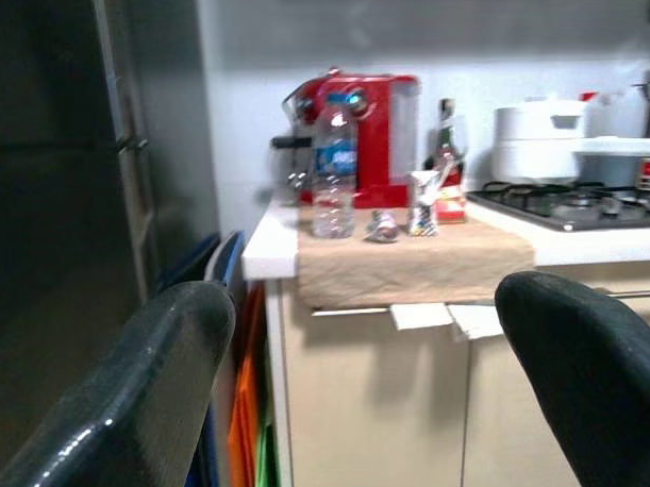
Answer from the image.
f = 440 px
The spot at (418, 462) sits 681 millimeters from the camera.
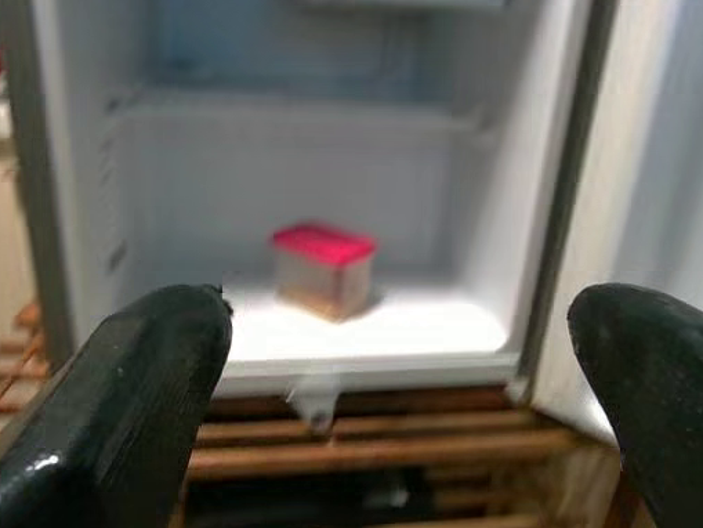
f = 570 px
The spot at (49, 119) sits 359 millimeters from the camera.
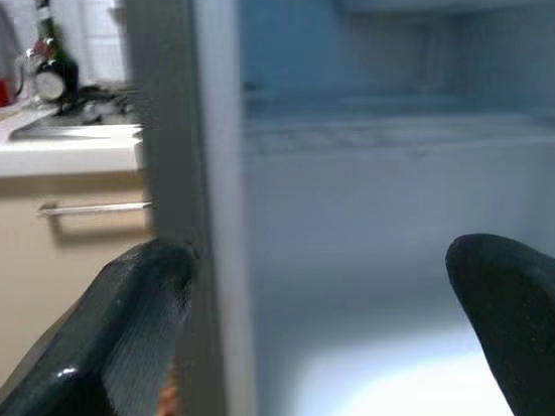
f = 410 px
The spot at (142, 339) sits 71 millimeters from the camera.
